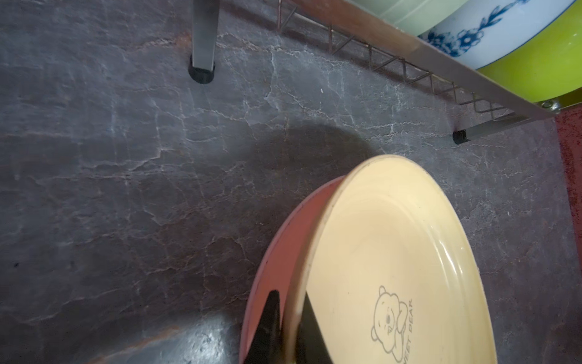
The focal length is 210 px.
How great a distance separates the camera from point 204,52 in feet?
0.392

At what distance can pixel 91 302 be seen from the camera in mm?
104

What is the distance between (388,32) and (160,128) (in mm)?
135

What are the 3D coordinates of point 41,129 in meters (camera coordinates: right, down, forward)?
(-0.126, -0.025, 0.103)

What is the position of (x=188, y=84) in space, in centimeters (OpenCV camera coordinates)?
(-6.8, -6.0, 13.8)

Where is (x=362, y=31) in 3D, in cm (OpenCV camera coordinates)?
(3.4, -6.8, 10.2)

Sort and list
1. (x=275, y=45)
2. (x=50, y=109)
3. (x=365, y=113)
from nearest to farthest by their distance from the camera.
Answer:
(x=50, y=109)
(x=275, y=45)
(x=365, y=113)

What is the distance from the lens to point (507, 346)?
27.3cm

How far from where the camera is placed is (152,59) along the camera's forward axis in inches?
5.12

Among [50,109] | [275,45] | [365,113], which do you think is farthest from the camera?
[365,113]

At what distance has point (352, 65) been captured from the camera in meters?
0.209

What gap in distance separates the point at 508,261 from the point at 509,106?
242mm

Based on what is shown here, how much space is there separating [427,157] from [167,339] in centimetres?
28.2

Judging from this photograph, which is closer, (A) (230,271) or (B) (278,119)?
(A) (230,271)

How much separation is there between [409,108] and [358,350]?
0.753 ft

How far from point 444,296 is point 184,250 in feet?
0.662

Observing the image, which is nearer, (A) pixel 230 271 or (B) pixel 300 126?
(A) pixel 230 271

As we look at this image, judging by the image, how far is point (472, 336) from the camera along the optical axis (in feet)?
0.560

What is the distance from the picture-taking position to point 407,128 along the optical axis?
0.237 metres

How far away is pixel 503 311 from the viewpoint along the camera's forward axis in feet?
0.916

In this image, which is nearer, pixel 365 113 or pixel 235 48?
pixel 235 48

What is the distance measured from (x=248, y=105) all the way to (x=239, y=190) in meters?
0.059

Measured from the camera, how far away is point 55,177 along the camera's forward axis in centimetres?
10.4
